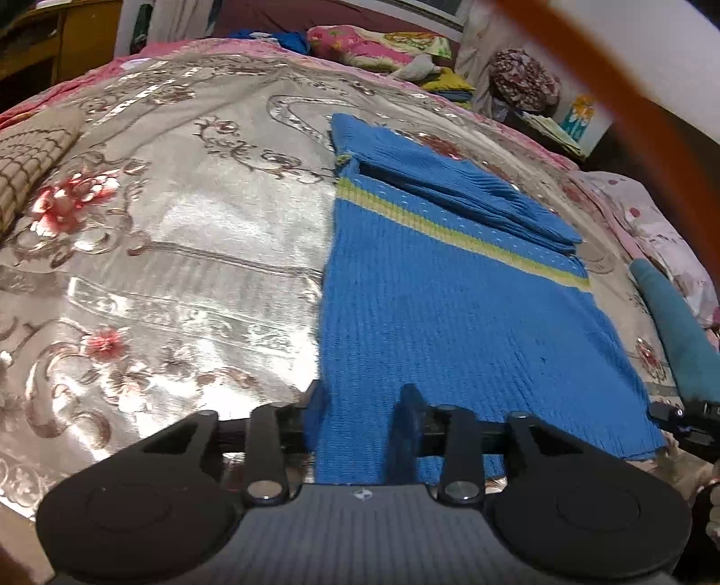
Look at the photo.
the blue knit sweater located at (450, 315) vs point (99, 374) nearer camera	Point (99, 374)
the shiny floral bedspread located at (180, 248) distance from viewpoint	19 cm
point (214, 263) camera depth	20 cm
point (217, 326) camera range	17 cm
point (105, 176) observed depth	21 cm
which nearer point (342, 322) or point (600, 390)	Point (342, 322)
